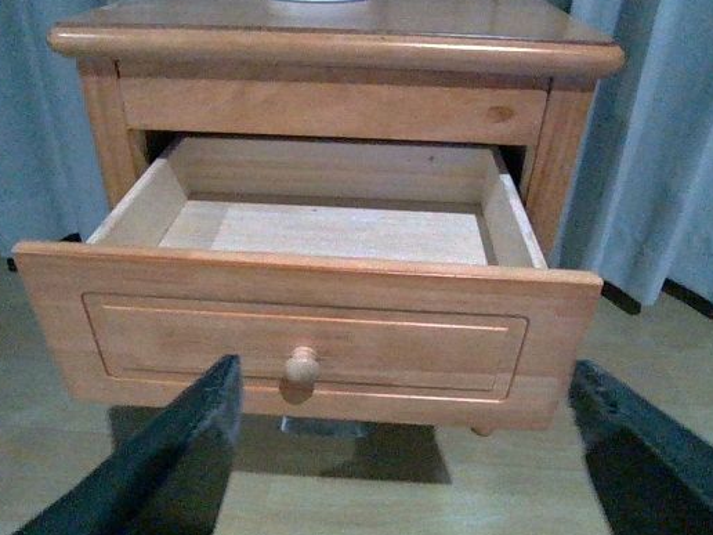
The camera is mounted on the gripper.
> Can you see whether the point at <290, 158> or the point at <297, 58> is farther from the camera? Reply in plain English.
In terms of distance to the camera, between the point at <290, 158> and the point at <297, 58> the larger belongs to the point at <290, 158>.
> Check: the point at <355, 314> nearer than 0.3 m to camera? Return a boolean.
False
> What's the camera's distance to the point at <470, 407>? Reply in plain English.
In this image, the depth of the point at <470, 407> is roughly 0.395 m.
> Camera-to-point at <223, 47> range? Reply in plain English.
Relative to the camera, the point at <223, 47> sits at a depth of 0.437 m.
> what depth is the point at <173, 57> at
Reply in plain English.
From the viewpoint of this photo, the point at <173, 57> is 0.445 m away.
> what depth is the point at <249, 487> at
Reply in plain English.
The point at <249, 487> lies at roughly 0.651 m from the camera.
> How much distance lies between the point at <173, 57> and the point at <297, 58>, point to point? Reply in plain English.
The segment joining the point at <173, 57> and the point at <297, 58> has a length of 0.102 m.
